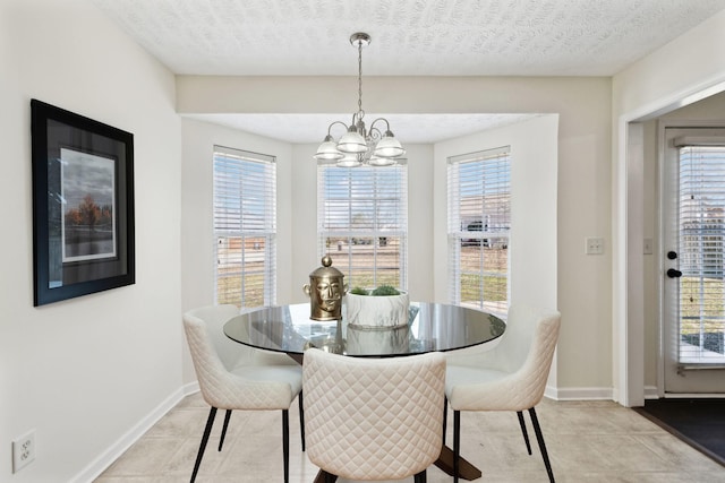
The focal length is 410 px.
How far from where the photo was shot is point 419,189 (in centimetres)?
401

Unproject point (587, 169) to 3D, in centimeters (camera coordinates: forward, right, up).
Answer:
(300, 166, 54)

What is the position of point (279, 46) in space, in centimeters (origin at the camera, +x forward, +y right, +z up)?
(250, -51, 120)

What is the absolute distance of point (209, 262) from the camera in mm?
3252

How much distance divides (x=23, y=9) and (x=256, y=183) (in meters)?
2.13

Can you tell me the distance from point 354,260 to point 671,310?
2634 millimetres

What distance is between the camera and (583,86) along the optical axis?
3012 millimetres

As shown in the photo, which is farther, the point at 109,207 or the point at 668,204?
the point at 668,204

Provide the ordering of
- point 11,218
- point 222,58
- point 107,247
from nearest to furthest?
point 11,218, point 107,247, point 222,58

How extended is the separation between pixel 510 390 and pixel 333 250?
246 cm

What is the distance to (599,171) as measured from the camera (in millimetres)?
3000

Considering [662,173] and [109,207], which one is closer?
[109,207]

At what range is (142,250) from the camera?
8.34ft

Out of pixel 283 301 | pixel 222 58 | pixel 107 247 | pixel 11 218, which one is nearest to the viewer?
pixel 11 218

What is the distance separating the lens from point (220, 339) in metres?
2.20

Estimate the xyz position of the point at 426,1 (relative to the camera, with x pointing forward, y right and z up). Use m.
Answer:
(2.03, 0.32, 1.20)

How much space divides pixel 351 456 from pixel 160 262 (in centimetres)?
201

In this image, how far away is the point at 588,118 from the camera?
301 centimetres

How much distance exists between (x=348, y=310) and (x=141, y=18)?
1912mm

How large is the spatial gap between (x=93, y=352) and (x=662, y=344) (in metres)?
3.78

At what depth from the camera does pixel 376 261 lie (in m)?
4.05

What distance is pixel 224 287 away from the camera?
11.2 ft
